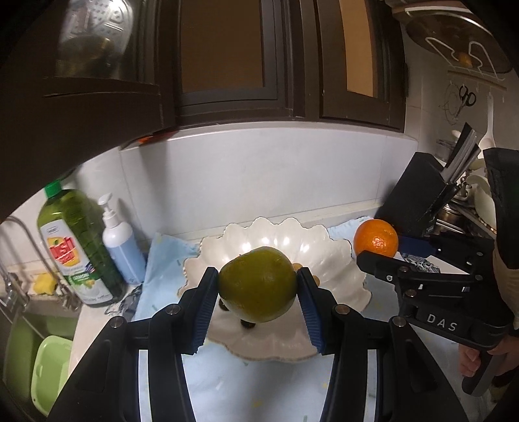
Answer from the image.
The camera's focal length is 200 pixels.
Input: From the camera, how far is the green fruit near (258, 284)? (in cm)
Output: 9.7
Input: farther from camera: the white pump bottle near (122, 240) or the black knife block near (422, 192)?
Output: black knife block
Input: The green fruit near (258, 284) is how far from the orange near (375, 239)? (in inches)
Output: 4.3
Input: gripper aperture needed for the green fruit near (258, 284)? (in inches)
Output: 1.8
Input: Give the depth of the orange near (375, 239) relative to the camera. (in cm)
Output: 14.5
